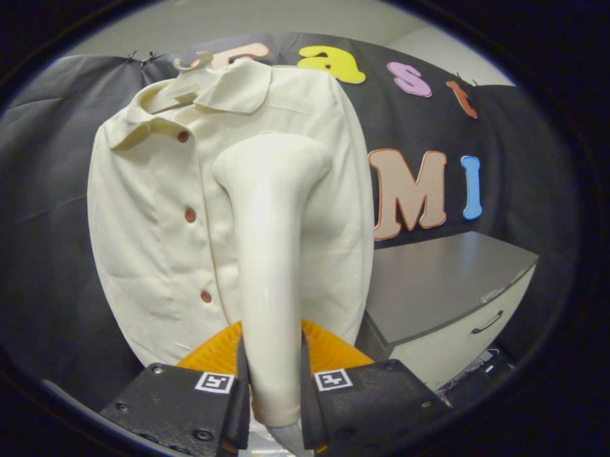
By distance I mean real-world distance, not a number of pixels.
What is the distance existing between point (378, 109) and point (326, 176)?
21.51 inches

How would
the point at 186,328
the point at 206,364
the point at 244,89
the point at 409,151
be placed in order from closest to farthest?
the point at 206,364, the point at 244,89, the point at 186,328, the point at 409,151

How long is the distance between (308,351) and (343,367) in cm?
2.2

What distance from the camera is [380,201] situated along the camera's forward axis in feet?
1.911

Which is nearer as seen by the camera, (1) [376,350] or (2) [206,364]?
(2) [206,364]

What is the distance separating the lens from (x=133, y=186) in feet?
0.596

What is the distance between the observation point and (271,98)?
0.606ft

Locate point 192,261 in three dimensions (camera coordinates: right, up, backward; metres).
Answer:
(-0.119, -0.040, -0.195)

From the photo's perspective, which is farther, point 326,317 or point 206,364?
point 326,317

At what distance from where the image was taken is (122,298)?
0.623ft

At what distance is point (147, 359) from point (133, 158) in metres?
0.364

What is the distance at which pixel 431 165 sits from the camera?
0.589 meters

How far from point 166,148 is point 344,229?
219 millimetres

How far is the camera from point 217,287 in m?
0.198

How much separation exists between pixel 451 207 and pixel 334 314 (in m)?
0.703

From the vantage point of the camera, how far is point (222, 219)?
196 mm

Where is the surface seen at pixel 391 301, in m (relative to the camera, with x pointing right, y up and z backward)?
(0.133, -0.121, -0.274)

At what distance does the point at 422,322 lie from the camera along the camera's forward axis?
21.4cm

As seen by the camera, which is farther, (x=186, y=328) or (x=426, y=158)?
(x=426, y=158)

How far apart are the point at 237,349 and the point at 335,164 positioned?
194 millimetres

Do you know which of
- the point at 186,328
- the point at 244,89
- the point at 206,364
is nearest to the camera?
the point at 206,364

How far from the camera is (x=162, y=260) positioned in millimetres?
194

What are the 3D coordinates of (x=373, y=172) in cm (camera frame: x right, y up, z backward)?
(20.2, 18.3, -56.1)
